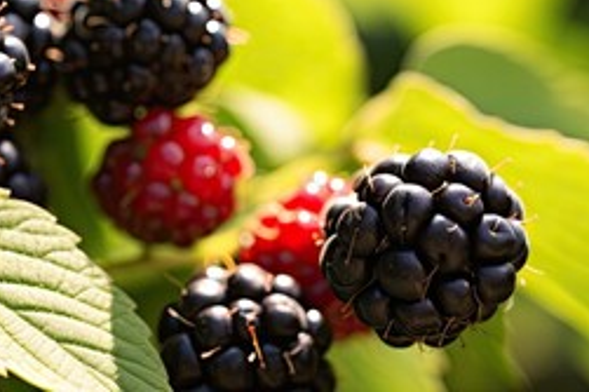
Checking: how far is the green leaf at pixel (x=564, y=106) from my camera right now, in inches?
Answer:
roughly 16.6 inches
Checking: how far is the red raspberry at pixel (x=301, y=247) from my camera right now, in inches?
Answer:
roughly 12.0 inches
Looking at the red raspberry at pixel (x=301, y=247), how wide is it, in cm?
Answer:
roughly 1.6 centimetres
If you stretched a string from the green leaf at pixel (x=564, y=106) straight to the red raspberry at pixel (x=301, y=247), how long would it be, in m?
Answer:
roughly 0.130 metres
